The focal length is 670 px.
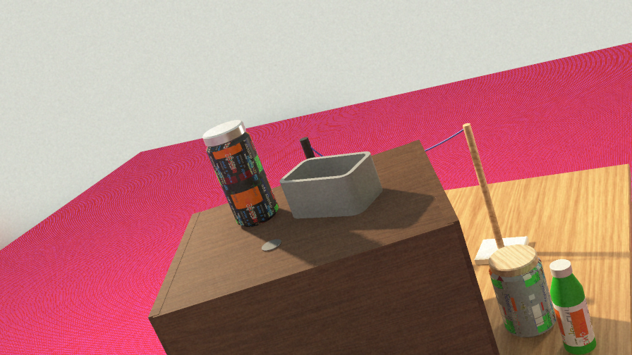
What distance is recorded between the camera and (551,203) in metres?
1.46

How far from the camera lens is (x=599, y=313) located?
3.552ft

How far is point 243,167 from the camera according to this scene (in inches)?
34.25

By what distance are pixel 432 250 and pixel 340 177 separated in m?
0.15

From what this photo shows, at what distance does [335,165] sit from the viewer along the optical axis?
890mm

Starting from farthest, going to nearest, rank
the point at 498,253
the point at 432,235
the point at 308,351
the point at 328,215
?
the point at 498,253
the point at 328,215
the point at 308,351
the point at 432,235

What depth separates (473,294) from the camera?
74.6 cm

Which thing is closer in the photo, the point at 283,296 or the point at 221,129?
the point at 283,296

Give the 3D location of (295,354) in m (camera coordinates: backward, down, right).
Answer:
(-0.773, 0.204, -0.023)

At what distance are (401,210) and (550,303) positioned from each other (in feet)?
1.41

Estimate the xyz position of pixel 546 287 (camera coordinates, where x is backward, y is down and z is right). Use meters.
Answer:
(-1.068, 0.174, 0.366)

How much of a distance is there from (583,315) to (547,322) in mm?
92

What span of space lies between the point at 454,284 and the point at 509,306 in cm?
37.3

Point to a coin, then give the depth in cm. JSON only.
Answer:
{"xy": [271, 245], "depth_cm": 82.1}

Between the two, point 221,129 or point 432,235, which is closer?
point 432,235

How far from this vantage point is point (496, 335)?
1118mm

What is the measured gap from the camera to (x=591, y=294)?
113.1cm

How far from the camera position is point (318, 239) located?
31.36 inches

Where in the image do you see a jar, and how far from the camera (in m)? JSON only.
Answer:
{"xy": [240, 173], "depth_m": 0.871}

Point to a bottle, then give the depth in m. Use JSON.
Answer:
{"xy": [571, 309], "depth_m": 0.983}
